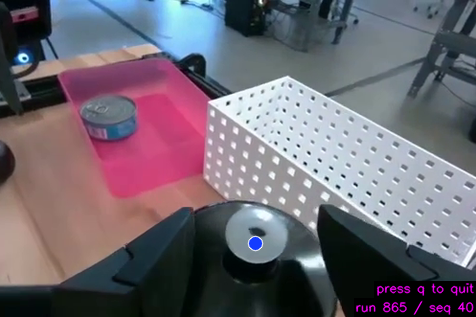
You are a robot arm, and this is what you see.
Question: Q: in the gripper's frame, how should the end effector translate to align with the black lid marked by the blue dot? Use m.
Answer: 0.003 m to the left, 0.001 m down

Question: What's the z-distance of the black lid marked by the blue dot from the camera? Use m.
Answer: 0.100 m

